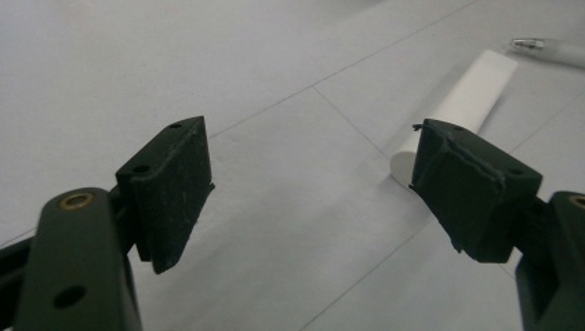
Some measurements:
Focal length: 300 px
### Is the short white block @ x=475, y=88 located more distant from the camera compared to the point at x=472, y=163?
Yes.

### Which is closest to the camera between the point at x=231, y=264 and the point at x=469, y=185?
The point at x=469, y=185.

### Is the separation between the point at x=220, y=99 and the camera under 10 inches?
Yes.

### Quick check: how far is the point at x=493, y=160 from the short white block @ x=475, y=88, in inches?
3.3 inches.

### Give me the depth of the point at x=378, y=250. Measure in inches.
4.8 inches.

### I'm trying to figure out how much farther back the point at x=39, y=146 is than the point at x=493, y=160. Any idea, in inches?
2.8 inches.

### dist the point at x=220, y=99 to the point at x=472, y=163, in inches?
5.0 inches.

